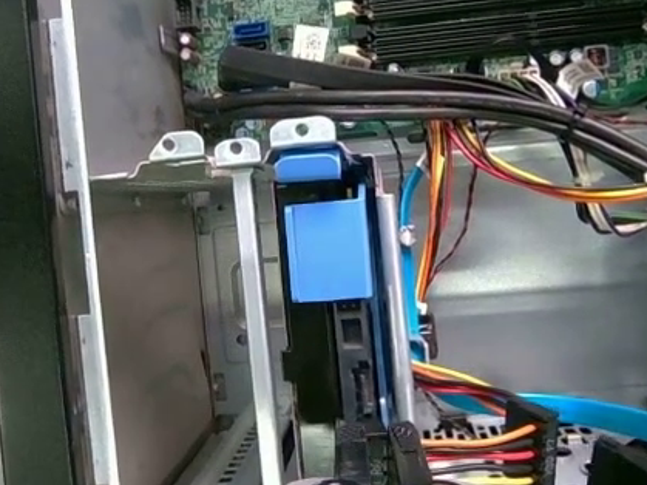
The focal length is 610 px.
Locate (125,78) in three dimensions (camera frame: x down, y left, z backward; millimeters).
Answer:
(-67, 80, -246)

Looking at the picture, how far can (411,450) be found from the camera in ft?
0.46

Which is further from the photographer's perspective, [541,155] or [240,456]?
[541,155]

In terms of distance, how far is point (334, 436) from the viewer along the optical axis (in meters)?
0.17

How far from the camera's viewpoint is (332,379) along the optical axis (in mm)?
168

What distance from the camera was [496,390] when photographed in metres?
0.20

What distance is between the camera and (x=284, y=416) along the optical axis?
0.17m

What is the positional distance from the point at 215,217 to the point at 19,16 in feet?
0.59

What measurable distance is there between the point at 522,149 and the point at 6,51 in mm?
237

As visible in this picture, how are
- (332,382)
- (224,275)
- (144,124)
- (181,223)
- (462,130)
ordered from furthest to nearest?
(224,275) > (181,223) > (144,124) > (462,130) > (332,382)

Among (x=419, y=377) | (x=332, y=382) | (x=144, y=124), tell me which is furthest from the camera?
(x=144, y=124)

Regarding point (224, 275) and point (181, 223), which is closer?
point (181, 223)

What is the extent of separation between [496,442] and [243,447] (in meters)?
0.13

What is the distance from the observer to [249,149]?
159 mm

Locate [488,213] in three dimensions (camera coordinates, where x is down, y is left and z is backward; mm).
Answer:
(-15, -85, -311)

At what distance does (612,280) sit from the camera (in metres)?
0.30

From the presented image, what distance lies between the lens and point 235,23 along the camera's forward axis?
298mm

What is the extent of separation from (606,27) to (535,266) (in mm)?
120

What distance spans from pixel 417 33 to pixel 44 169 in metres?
0.19

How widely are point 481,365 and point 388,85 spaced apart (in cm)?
16.0

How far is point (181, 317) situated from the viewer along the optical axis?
11.38 inches

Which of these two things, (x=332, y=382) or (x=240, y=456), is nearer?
(x=332, y=382)

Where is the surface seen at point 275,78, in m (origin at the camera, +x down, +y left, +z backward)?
(-0.064, 0.019, -0.236)
